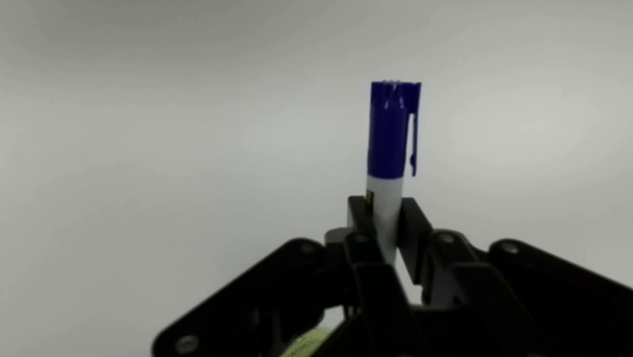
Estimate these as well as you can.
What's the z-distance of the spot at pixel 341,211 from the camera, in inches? That's 14.9 inches.
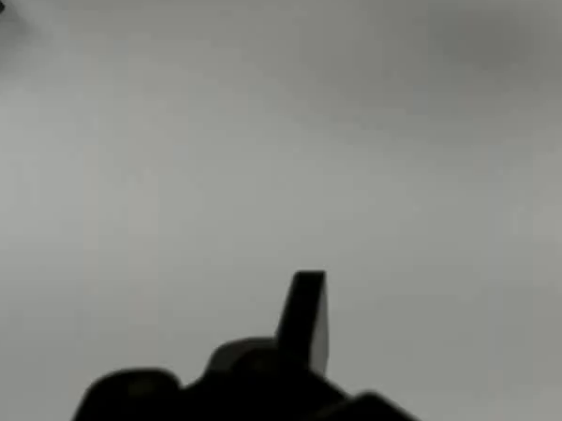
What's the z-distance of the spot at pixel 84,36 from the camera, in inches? That's 21.7 inches.
